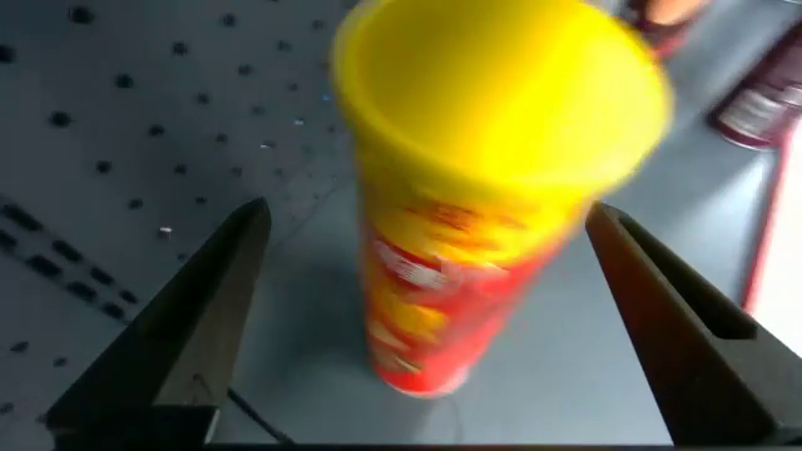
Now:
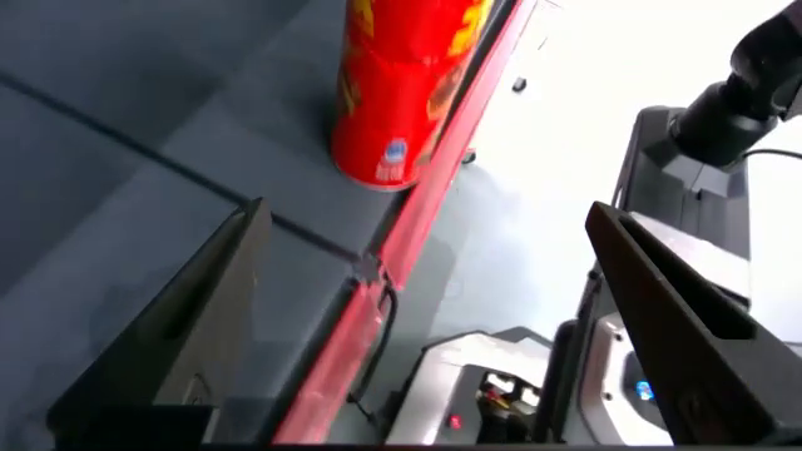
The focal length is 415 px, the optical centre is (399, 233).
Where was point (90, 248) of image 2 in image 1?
out of view
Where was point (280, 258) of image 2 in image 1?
out of view
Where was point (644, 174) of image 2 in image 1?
out of view
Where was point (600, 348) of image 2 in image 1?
out of view
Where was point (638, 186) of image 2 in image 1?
out of view
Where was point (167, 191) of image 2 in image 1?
out of view
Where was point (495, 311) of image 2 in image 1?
out of view
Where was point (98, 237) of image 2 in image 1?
out of view
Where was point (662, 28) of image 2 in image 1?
out of view
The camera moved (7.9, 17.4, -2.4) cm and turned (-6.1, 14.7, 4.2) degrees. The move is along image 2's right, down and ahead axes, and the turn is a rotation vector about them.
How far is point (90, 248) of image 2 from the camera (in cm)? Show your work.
Same point in image 1: out of view, so can't triangulate
Depth ≈ 21.1 cm
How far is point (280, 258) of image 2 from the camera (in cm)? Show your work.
Same point in image 1: out of view, so can't triangulate
Depth ≈ 22.8 cm
